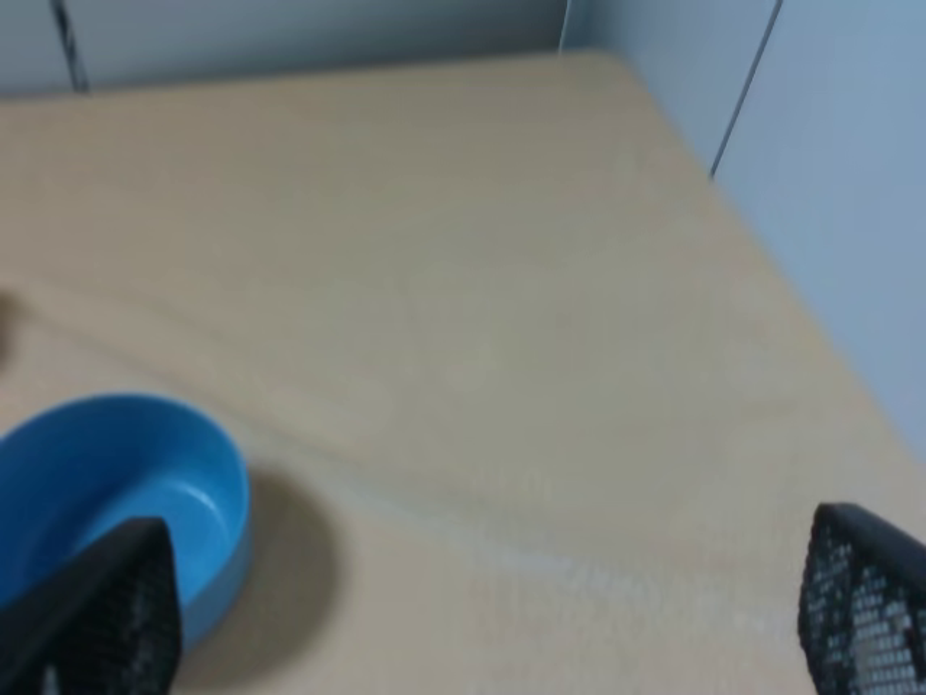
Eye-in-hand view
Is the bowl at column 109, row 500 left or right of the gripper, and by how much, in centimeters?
Probably 15.9 centimeters left.

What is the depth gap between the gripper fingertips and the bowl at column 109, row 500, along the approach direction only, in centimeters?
Roughly 25.7 centimeters ahead of the tips.

